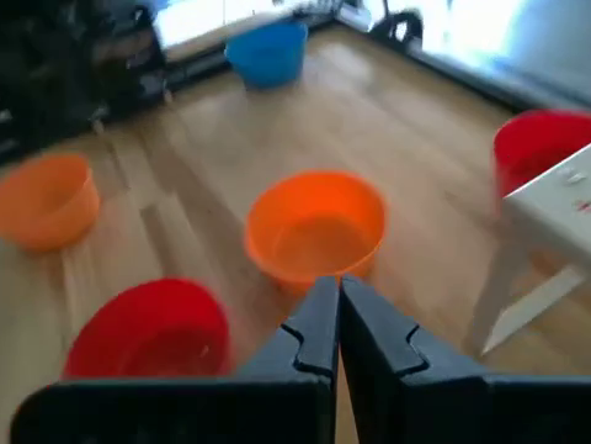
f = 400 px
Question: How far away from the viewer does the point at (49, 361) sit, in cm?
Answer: Roughly 33.4 centimeters

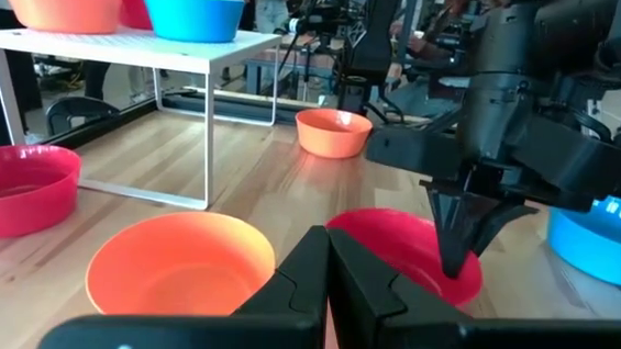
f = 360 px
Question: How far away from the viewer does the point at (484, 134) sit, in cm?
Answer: Roughly 24.4 centimeters

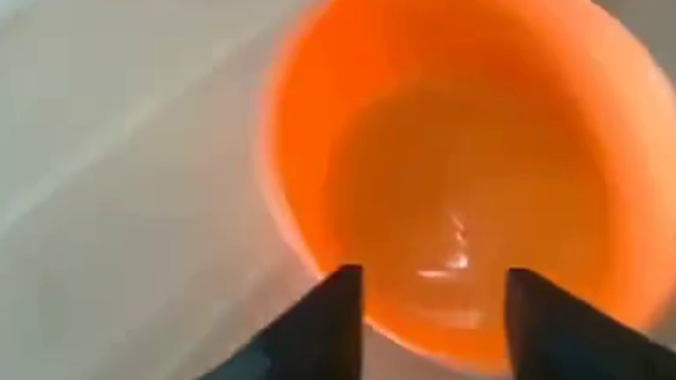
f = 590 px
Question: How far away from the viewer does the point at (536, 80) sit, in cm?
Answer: Roughly 18.7 centimeters

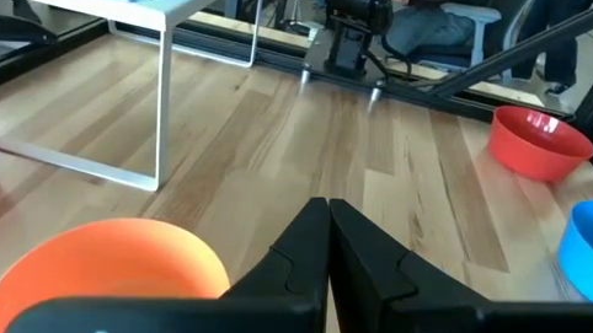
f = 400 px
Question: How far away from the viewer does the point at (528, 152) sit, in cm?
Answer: Roughly 46.7 centimeters

